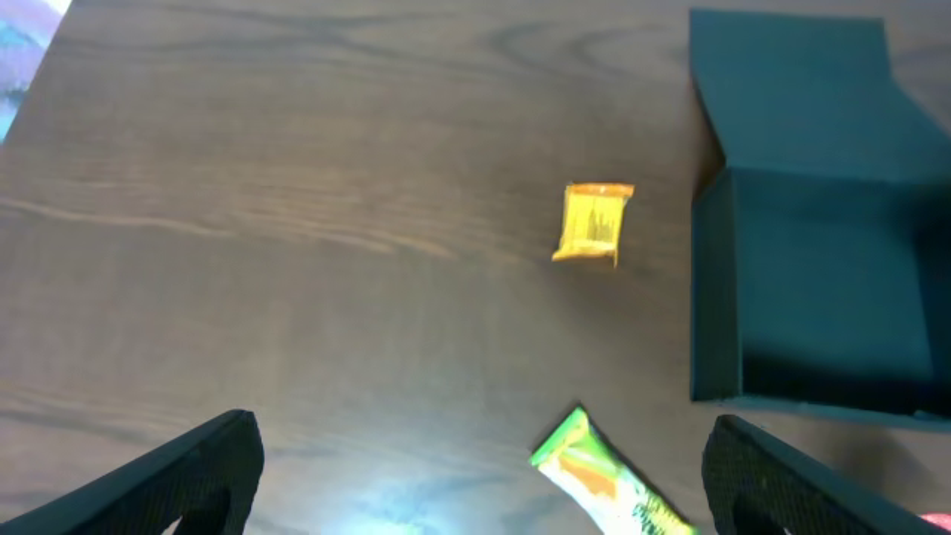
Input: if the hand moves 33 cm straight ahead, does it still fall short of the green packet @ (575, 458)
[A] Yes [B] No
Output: [B]
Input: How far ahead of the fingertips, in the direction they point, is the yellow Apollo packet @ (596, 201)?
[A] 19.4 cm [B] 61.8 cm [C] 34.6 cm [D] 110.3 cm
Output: [C]
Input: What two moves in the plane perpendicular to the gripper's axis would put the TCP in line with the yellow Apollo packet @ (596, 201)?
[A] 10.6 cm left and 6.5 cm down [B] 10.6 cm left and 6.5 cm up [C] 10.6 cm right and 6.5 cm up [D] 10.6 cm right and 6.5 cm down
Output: [D]
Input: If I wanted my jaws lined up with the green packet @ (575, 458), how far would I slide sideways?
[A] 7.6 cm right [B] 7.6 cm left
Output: [A]
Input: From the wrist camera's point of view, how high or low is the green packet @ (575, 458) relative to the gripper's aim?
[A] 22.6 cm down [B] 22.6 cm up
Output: [A]
